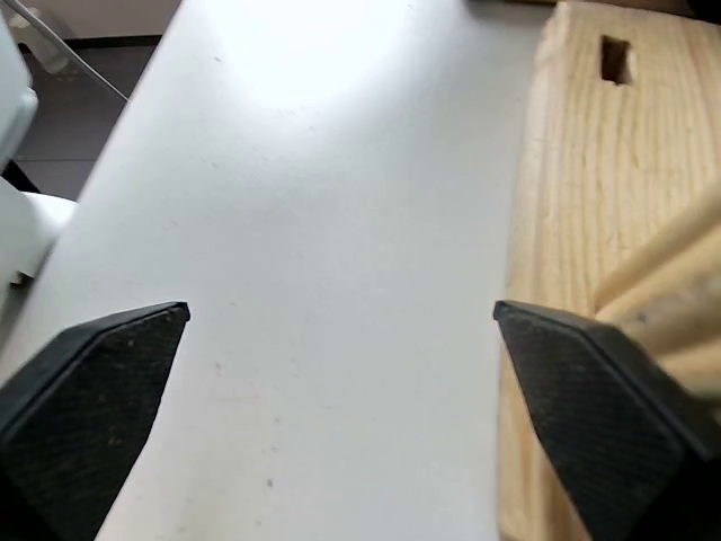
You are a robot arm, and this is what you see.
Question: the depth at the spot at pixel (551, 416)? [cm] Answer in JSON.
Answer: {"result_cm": 7.3}

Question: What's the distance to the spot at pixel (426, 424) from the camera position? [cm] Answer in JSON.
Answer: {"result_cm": 12.0}

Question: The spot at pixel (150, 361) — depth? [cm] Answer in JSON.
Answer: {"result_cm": 8.0}

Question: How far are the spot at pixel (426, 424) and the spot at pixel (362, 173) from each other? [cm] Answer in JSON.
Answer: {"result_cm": 12.1}

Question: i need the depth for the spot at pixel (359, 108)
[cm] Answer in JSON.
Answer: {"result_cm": 19.5}

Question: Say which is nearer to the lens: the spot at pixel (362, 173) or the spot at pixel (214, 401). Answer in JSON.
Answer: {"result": "spot at pixel (214, 401)"}

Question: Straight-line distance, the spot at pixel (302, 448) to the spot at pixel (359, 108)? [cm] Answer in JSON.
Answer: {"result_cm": 17.7}

